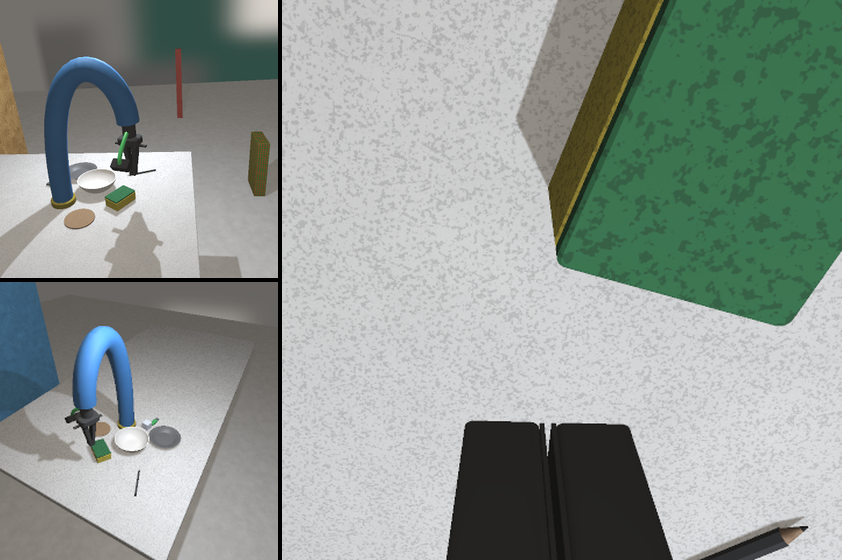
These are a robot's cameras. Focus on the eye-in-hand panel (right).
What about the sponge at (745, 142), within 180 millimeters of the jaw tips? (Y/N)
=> Y.
